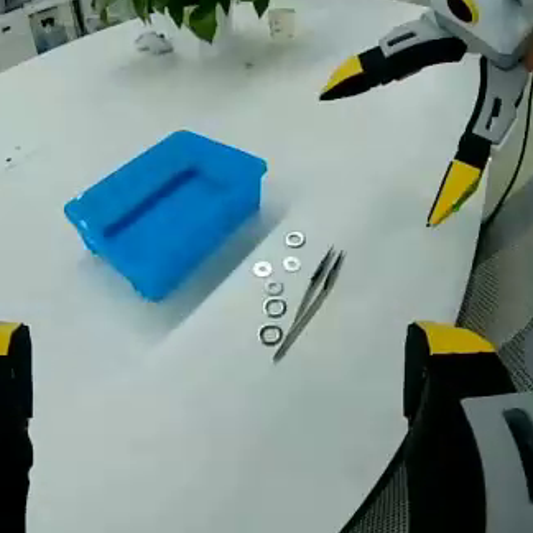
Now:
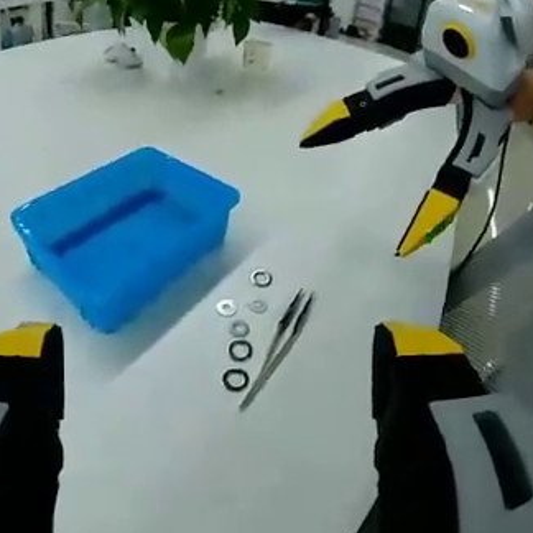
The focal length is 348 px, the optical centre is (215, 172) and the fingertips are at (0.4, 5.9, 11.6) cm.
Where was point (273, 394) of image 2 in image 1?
[305, 347]
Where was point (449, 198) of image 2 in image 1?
[471, 167]
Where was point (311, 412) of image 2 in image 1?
[341, 363]
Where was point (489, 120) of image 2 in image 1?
[503, 83]
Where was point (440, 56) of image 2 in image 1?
[447, 18]
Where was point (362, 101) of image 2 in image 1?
[375, 57]
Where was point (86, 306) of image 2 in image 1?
[137, 279]
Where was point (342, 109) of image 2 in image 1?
[356, 66]
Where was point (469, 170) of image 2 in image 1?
[488, 137]
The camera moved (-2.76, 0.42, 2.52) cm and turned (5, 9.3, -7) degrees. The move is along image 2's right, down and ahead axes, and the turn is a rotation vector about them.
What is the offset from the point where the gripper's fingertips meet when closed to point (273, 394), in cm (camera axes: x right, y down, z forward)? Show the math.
Same point in image 1: (305, 347)
Lens distortion: noticeable, but triangulation still works here
Without the rotation = (305, 347) rotated by (-5, -9.3, 7) degrees = (226, 389)
Parallax in x = 226 - 273 = -47 px
Pixels from centre = 226 - 215 = 11 px
Depth = (focal length × move right - pixels from centre × move ahead) / parallax = (348 × (-2.76) - 11 × 2.52) / (-47) = (-960.48 - 27.72) / (-47) = -988.2 / (-47) = 21.0 cm
Right of the camera ≈ 4.1 cm
Down from the camera ≈ 15.8 cm
Offset = (right, down, depth) - fingertips = (4.1, 15.8, 21.0) - (0.4, 5.9, 11.6) = (3.7, 9.9, 9.4) cm
Between the fingers? no
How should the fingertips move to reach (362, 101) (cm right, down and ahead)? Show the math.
Same point in image 1: (375, 57)
Lens distortion: too large to triangulate
Estimated depth ≈ 25.6 cm
Right of the camera ≈ 11.7 cm
Down from the camera ≈ -5.7 cm
Offset = (right, down, depth) - fingertips = (11.7, -5.7, 25.6) - (0.4, 5.9, 11.6) = (11.3, -11.6, 14.0) cm
Between the fingers? no
